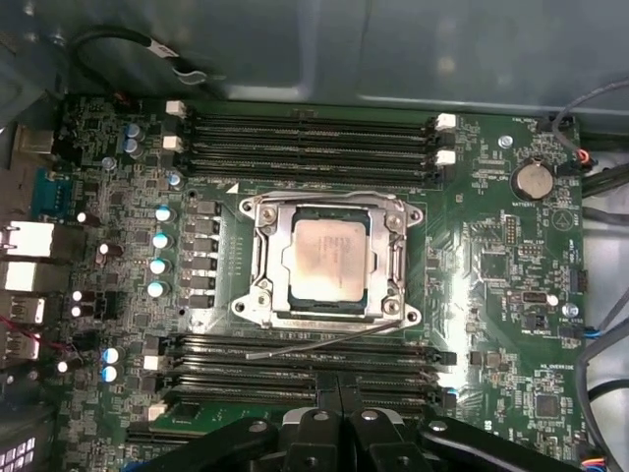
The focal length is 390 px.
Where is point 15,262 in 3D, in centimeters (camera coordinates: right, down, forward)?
(-14.5, 1.1, 18.8)

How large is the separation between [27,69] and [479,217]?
23.2 cm

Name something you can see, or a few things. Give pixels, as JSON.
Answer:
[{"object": "thin silver wire lever", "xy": [334, 340]}]

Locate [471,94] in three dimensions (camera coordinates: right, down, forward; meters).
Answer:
(0.087, -0.079, 0.211)

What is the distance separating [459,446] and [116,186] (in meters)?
0.21

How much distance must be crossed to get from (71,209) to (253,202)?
10.4cm

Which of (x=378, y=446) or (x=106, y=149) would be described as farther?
(x=106, y=149)

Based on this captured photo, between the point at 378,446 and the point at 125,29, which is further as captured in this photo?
the point at 125,29

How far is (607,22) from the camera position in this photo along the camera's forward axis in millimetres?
150

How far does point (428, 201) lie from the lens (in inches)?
8.69

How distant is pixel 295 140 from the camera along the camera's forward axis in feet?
0.73

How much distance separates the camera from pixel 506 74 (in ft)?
0.62

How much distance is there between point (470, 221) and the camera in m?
0.22

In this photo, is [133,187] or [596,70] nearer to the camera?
[596,70]

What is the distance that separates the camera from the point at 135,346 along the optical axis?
0.21 m

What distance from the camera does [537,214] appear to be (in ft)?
0.72

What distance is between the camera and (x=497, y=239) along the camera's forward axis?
8.59 inches

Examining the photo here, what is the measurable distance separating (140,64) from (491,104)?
0.19 metres
